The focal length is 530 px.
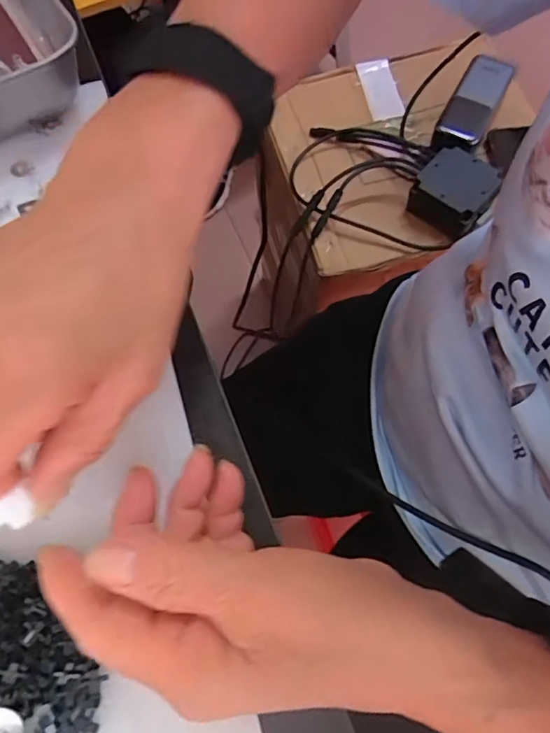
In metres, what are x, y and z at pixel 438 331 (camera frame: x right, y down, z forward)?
(0.111, -0.024, 0.364)

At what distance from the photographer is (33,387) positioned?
154 millimetres

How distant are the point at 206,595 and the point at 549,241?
8.39 inches

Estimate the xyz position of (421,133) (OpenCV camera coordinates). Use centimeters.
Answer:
(19.1, -30.4, 69.6)

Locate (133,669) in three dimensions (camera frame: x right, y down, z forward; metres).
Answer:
(-0.047, 0.100, 0.176)

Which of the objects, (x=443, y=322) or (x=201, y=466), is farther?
(x=443, y=322)

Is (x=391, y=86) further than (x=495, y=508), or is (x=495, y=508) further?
(x=391, y=86)

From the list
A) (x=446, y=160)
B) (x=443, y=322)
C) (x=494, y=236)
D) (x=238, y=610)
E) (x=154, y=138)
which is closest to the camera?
(x=238, y=610)

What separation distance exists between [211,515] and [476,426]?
0.177 metres

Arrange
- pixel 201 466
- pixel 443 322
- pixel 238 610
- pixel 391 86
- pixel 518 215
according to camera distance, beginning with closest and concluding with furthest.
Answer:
pixel 238 610 < pixel 201 466 < pixel 518 215 < pixel 443 322 < pixel 391 86

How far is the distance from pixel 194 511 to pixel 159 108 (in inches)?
6.26

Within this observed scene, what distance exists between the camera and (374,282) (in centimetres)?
64.9

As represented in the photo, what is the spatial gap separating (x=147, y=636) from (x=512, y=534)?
234 mm

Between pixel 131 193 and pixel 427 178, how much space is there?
50.4 cm

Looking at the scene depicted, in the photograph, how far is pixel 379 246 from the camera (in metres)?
0.620

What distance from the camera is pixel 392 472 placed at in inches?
15.75

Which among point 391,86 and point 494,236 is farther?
point 391,86

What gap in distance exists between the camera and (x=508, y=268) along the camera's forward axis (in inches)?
10.92

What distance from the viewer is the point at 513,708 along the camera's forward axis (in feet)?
0.563

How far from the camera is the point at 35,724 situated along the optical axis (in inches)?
8.60

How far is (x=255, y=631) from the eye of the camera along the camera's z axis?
0.166 m

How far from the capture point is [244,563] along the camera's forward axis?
176 mm

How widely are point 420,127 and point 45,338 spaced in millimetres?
670
